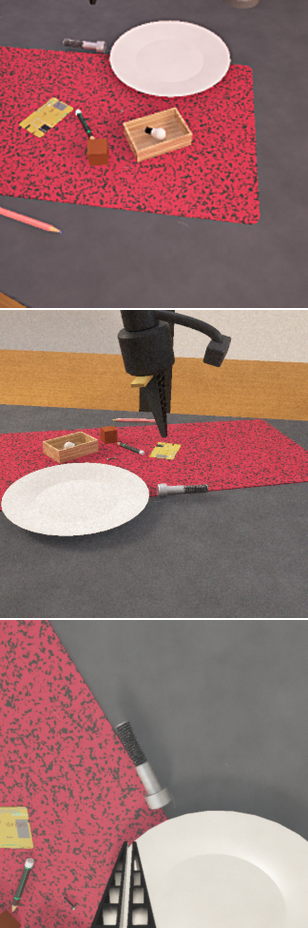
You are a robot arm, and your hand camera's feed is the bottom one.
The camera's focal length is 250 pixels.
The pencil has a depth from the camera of 30.8 centimetres.
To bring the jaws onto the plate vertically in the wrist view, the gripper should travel 9.7 centimetres down.
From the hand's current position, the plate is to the right.
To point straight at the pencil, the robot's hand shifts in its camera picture down.
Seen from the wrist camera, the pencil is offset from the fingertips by 14.0 centimetres left.
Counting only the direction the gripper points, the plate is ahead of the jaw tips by 7.5 centimetres.
